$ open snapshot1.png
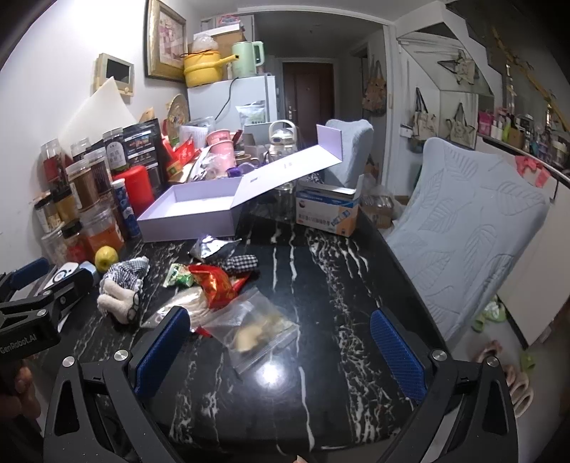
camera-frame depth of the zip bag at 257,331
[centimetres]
23.0 centimetres

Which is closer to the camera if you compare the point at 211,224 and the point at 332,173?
The point at 211,224

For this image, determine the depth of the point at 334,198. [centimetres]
38.5 centimetres

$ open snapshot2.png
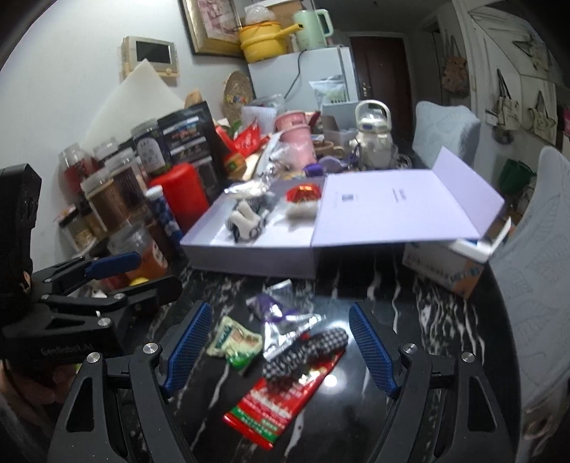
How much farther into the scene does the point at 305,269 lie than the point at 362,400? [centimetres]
13.3 centimetres

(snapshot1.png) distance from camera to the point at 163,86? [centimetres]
81.4 centimetres

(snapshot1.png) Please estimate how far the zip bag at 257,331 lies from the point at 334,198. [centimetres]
26.7 centimetres

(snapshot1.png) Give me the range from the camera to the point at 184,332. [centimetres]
10.0 centimetres

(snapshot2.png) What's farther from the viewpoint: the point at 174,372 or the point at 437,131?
The point at 437,131

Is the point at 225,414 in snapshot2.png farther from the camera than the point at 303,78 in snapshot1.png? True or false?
False

